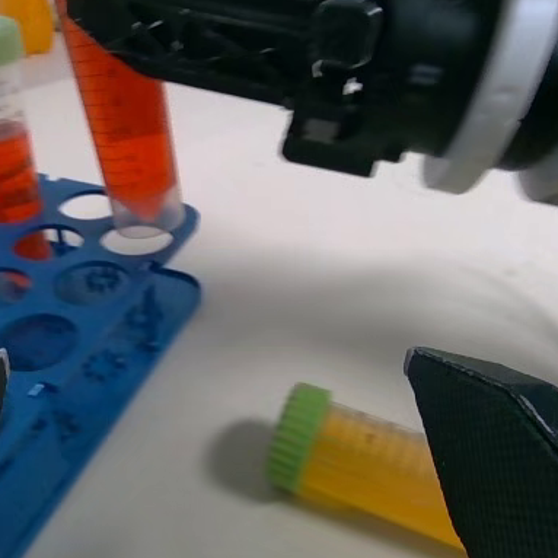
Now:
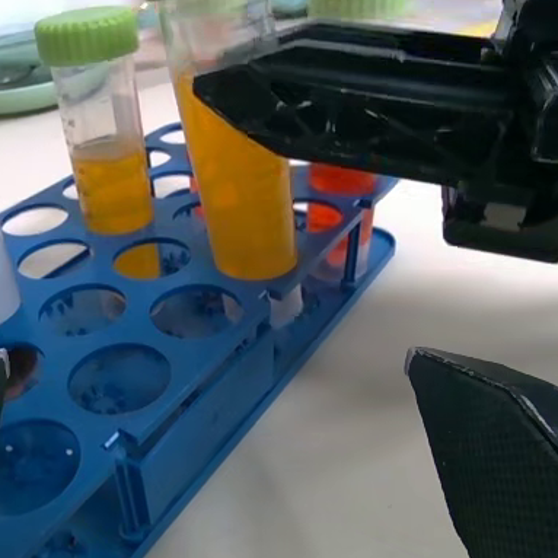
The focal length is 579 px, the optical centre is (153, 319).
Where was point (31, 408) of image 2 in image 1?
out of view
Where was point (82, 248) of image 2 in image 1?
out of view
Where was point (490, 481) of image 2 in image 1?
on the gripper
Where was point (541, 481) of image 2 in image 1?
on the gripper
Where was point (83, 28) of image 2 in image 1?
out of view
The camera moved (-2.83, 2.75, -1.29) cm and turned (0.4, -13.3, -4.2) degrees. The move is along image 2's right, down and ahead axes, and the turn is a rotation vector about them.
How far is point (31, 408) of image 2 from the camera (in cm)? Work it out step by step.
In image 1: out of view, so can't triangulate
Depth by eye ≈ 14.6 cm
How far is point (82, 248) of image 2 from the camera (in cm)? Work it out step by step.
In image 1: out of view, so can't triangulate
Depth by eye ≈ 21.8 cm
